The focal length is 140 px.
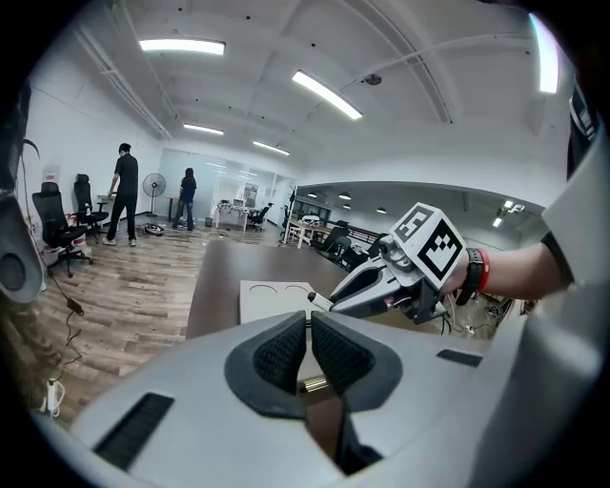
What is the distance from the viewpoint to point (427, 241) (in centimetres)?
12.6

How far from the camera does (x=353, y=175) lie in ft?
10.439

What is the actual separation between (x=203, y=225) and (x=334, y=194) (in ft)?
15.794

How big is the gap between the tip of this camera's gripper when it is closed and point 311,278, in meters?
0.593

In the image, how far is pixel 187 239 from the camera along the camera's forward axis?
8.088 feet

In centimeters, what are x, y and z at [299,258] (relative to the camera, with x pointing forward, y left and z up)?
(94.2, 3.9, -10.4)

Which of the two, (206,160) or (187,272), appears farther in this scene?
(206,160)

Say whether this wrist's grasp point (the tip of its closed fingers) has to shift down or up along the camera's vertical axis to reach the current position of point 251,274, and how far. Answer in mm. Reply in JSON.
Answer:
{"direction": "down", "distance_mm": 77}

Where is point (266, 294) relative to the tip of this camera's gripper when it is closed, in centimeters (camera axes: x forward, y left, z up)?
(27.9, 12.0, -9.5)

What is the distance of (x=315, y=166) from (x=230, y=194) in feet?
10.032

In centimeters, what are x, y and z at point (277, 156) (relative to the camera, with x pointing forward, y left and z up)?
(465.4, 99.7, 309.8)

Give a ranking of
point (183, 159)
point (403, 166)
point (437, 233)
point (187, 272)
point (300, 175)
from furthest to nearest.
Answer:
point (300, 175), point (183, 159), point (403, 166), point (187, 272), point (437, 233)

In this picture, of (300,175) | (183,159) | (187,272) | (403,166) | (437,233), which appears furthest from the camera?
(300,175)

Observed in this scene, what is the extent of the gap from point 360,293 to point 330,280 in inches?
22.25

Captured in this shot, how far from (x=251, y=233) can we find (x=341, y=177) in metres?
3.029

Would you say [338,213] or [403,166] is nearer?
[403,166]

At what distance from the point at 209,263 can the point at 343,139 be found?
4.358 meters

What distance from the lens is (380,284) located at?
16.3cm

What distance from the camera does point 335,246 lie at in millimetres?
2816

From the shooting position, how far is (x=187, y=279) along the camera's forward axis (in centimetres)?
140.9

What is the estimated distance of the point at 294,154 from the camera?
4865 mm

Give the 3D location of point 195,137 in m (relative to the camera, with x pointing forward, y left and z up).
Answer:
(3.299, 3.505, 3.372)

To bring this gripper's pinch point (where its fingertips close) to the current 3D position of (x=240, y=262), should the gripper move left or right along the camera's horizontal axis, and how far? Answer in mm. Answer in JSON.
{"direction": "left", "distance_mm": 320}

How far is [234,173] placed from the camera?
14.118ft

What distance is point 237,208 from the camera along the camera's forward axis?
12.706ft

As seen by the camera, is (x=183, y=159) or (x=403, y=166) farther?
(x=183, y=159)

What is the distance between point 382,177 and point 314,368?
125.73 inches
